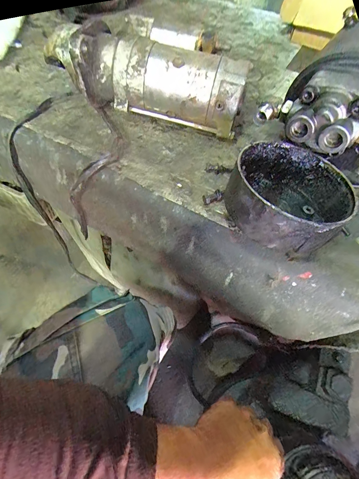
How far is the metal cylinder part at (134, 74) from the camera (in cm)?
34.8
